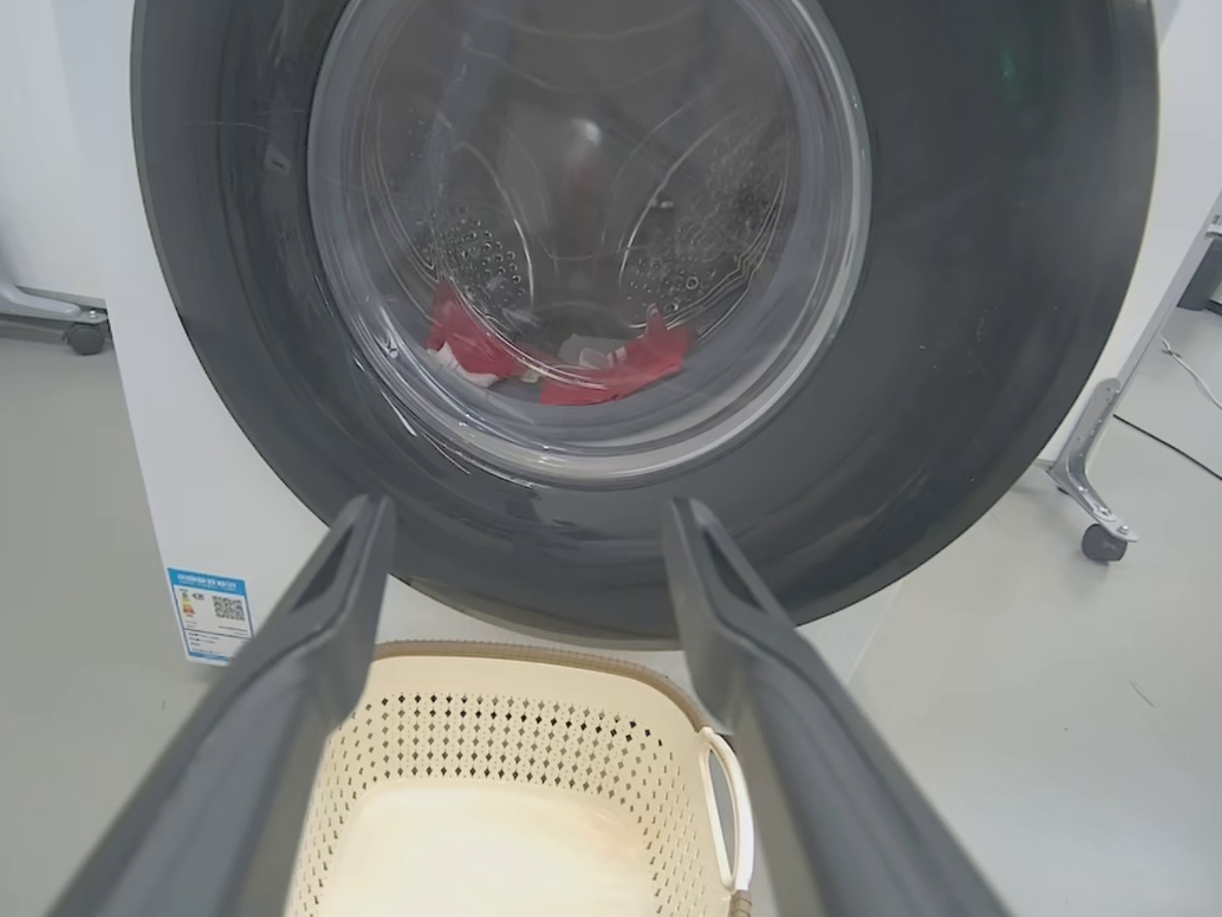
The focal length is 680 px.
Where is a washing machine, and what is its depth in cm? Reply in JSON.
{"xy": [616, 214], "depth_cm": 43.0}
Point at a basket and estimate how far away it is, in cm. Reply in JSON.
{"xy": [512, 794], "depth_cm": 52.8}
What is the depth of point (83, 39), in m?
0.335
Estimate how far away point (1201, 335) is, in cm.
208.9
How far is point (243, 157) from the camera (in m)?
0.354
